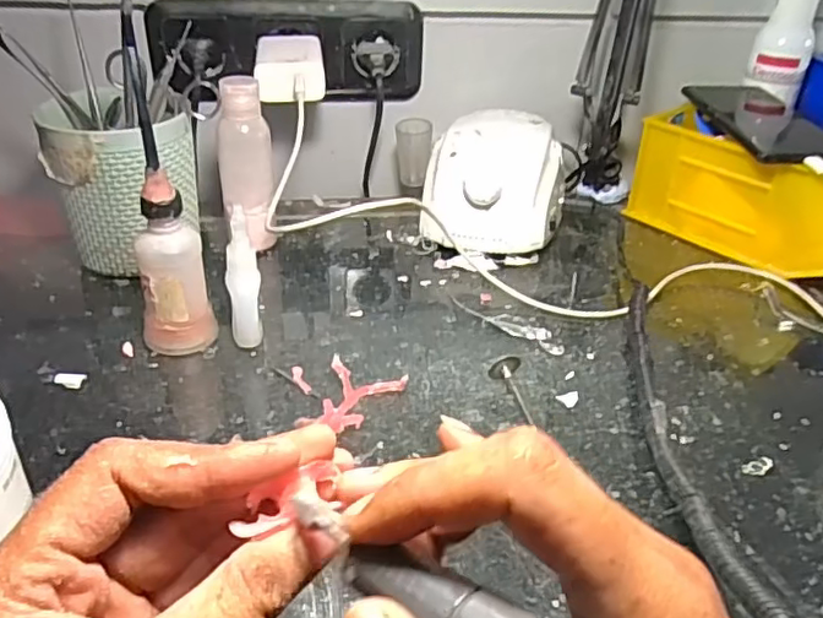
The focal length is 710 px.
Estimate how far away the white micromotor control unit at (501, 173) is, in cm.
57.2
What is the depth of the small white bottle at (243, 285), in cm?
42.3
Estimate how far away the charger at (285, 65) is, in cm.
55.2
